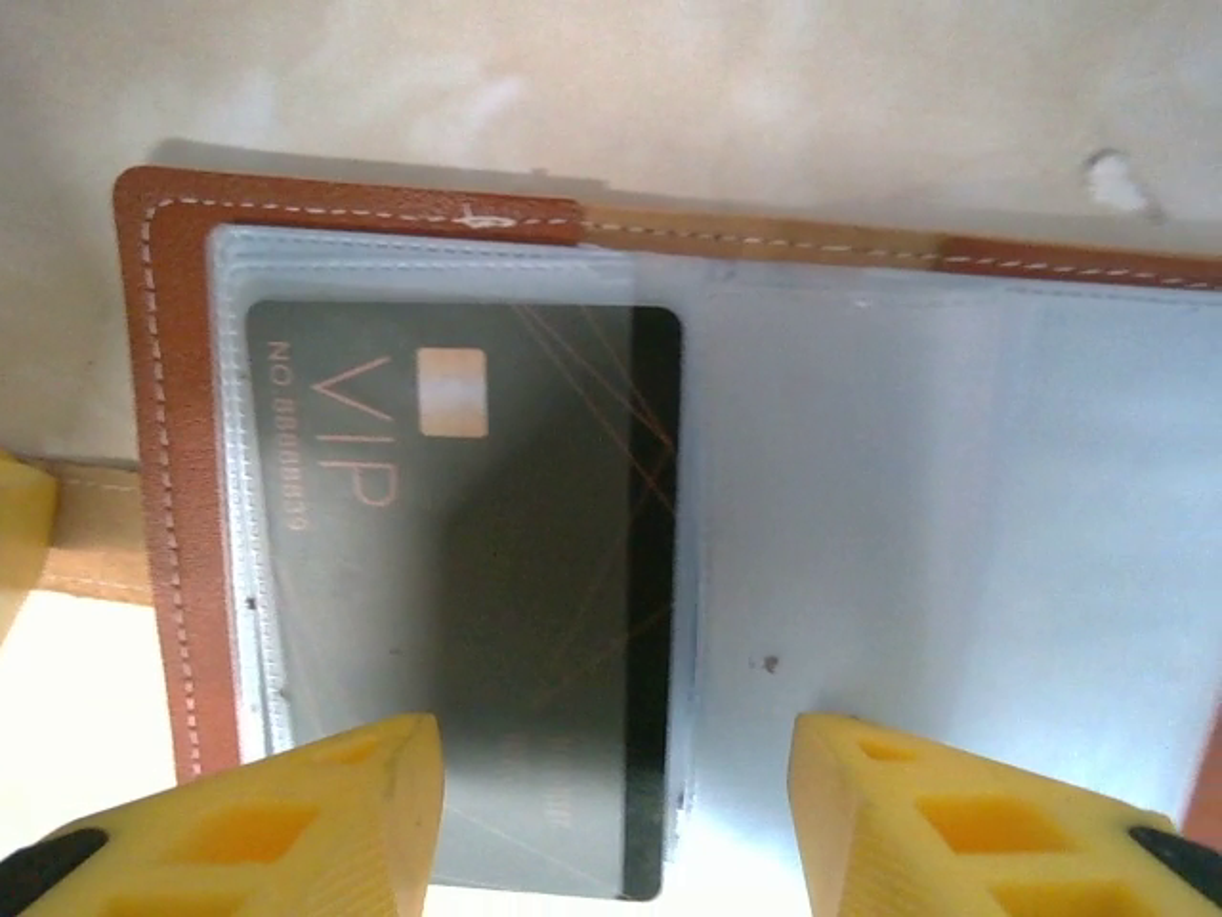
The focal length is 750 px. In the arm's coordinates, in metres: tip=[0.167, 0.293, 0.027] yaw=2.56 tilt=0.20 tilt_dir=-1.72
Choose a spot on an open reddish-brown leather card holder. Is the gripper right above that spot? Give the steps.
Open reddish-brown leather card holder: pixel (163, 476)
Where the gripper would land: (621, 703)
Offset right in the image ≈ -0.065 m
Offset up in the image ≈ 0.029 m
Image right, in the arm's axes = (cos(yaw), sin(yaw)) = (cos(2.56), sin(2.56)) = (-0.836, 0.549)
Image up, in the arm's axes = (-sin(yaw), cos(yaw)) = (-0.549, -0.836)
Move = offset right × image right + offset up × image up = -0.065 × (-0.836, 0.549) + 0.029 × (-0.549, -0.836) = (0.038, -0.060) m
Goal = tip + move = (0.167, 0.293) + (0.038, -0.060) = (0.205, 0.233) m
Length of the move = √(0.038² + (-0.060)²) = 0.071 m
Lined up (within 0.02 m)? 0.071 ≥ 0.02, so no
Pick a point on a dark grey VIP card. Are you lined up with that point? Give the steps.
Dark grey VIP card: pixel (478, 572)
Where the gripper would land: (621, 703)
Offset right in the image ≈ -0.019 m
Offset up in the image ≈ 0.018 m
Image right, in the arm's axes = (cos(yaw), sin(yaw)) = (cos(2.56), sin(2.56)) = (-0.836, 0.549)
Image up, in the arm's axes = (-sin(yaw), cos(yaw)) = (-0.549, -0.836)
Move = offset right × image right + offset up × image up = -0.019 × (-0.836, 0.549) + 0.018 × (-0.549, -0.836) = (0.006, -0.025) m
Goal = tip + move = (0.167, 0.293) + (0.006, -0.025) = (0.173, 0.268) m
Length of the move = √(0.006² + (-0.025)²) = 0.026 m
Lined up (within 0.02 m)? 0.026 ≥ 0.02, so no
